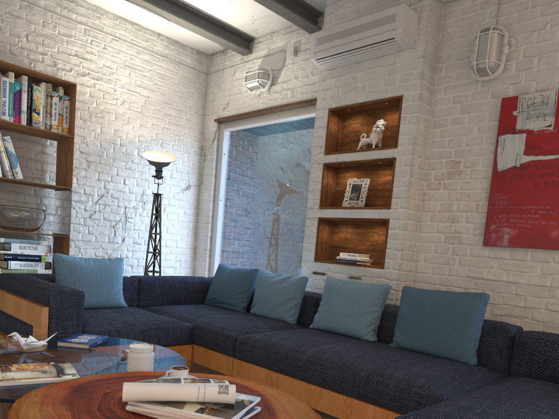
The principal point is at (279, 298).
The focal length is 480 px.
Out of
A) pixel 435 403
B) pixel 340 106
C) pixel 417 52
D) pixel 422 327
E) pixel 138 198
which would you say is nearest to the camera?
pixel 435 403

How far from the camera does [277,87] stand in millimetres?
4533

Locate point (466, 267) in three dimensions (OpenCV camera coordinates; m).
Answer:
(1.29, -0.21, 3.28)

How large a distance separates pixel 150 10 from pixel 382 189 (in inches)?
98.9

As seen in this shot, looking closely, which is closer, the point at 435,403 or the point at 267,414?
the point at 267,414

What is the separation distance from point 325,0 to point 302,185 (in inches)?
59.2

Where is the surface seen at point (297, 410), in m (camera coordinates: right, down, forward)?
(0.06, 0.37, 1.57)

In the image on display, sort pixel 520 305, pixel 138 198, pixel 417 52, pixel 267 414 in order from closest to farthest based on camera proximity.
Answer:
1. pixel 267 414
2. pixel 520 305
3. pixel 417 52
4. pixel 138 198

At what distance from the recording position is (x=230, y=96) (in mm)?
5008

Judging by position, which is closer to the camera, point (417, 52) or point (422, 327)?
point (422, 327)

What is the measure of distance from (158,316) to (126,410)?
2017 mm

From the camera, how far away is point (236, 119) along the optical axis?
16.3ft

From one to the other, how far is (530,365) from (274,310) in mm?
1831

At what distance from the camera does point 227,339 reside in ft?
10.3

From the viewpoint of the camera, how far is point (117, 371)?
77.2 inches

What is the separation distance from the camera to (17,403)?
55.6 inches

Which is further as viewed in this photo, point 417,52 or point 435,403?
point 417,52

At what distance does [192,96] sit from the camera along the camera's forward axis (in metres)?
5.19

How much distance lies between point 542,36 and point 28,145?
398cm

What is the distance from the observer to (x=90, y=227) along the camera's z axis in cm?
459

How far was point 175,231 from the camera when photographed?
5.26 m

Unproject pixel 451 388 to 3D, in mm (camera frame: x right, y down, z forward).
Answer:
(809, 427, 2243)

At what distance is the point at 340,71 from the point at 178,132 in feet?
6.78
